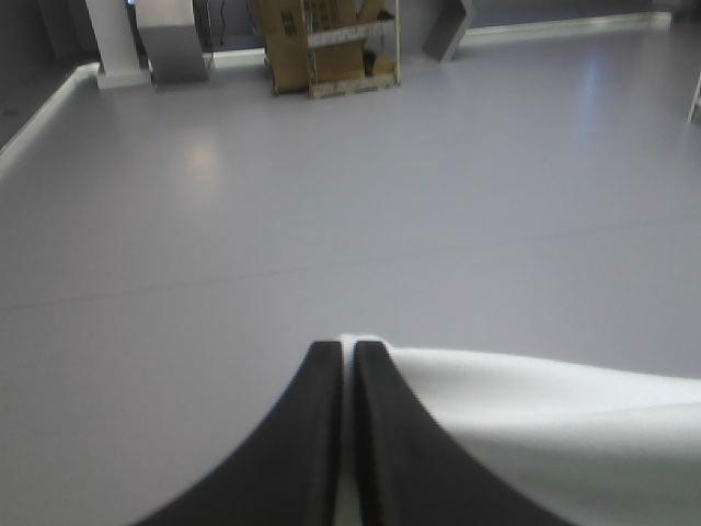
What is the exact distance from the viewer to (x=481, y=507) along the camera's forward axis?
6.2cm

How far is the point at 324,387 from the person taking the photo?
0.094m

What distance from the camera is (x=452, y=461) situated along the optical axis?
7.3 centimetres

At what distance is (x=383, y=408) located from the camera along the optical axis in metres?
0.089

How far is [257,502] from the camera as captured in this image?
2.47 inches

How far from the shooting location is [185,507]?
0.061 m
